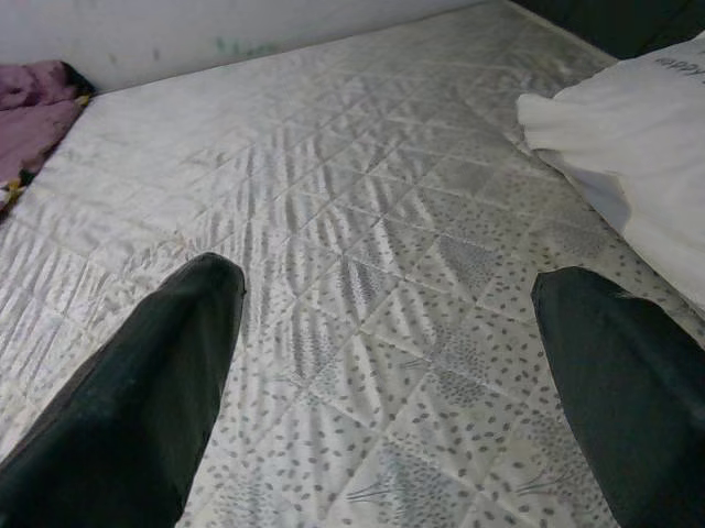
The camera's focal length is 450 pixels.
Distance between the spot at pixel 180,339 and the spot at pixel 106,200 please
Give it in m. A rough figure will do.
0.93 m
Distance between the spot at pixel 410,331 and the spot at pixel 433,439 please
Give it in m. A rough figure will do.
0.13 m
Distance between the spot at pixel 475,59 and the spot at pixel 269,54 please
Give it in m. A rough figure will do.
0.61 m
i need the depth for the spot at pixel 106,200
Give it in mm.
868 mm
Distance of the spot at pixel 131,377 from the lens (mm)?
61 mm
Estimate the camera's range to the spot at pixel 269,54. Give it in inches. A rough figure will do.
51 in
